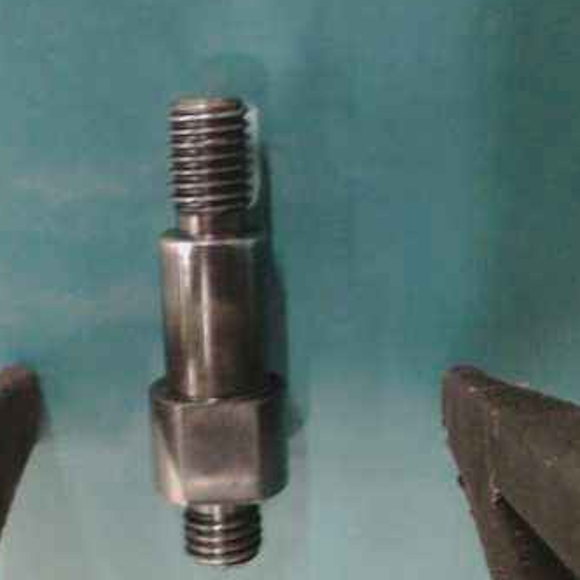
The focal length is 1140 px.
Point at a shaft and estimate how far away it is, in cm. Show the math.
Location: (214, 362)
Edge pixels: (219, 98), (219, 565)
Span in pixels = 565 − 98 = 467 px
Actual span ≈ 6.2 cm
Depth = focal length × actual span ÷ span in pixels = 1140 × 6.2 ÷ 467 = 15.1 cm
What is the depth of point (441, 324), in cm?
16.2
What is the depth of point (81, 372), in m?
0.16
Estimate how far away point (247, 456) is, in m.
0.15
